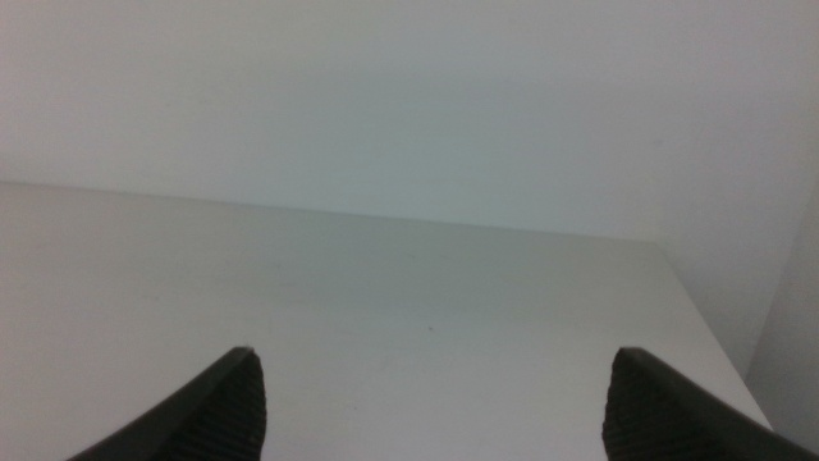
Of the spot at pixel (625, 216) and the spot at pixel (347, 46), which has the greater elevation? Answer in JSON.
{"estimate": "spot at pixel (347, 46)"}

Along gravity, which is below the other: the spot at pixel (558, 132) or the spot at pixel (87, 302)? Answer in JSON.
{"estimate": "spot at pixel (87, 302)"}

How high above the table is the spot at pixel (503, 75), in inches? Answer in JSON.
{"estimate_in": 6.5}

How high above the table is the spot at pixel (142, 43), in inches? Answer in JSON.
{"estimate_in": 6.6}

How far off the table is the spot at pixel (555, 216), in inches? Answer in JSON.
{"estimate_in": 0.7}

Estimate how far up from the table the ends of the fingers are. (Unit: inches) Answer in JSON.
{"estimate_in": 7.5}

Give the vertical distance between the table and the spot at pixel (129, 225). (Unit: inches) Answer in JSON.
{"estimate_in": 0.0}

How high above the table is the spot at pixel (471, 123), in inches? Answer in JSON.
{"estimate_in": 4.5}

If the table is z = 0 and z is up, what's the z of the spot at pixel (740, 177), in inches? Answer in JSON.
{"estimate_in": 3.2}

